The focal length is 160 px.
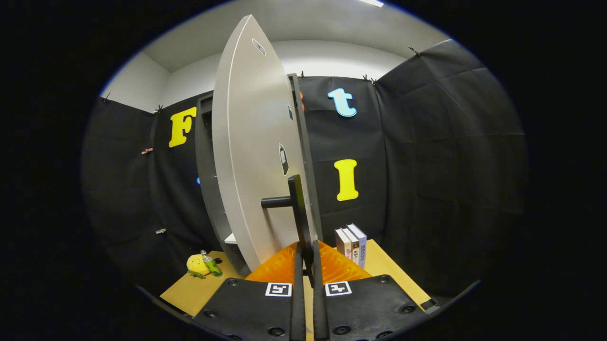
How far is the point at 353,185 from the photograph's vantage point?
998 mm

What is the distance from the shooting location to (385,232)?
106.0cm

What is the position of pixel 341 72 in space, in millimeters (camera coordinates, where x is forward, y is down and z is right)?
(945, -956, 269)

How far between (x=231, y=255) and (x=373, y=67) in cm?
181.1

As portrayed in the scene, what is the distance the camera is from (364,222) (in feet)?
3.40

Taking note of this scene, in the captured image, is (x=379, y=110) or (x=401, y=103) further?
(x=379, y=110)

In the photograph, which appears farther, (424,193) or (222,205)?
(424,193)

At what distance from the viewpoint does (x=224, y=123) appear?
0.09m

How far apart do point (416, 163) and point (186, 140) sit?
4.719 ft

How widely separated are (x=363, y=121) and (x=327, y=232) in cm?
92.9

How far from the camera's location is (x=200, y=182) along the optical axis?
0.44m

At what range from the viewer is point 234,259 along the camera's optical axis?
1.701ft

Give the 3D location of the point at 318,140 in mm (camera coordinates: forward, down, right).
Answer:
(947, -257, 69)

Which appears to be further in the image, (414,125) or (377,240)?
(377,240)

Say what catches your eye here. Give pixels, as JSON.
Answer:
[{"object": "shoe cabinet door", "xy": [251, 151]}, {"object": "tabletop", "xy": [199, 289]}]

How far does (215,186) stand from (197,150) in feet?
0.56

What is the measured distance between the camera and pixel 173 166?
74.6cm

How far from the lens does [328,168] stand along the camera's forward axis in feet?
3.19
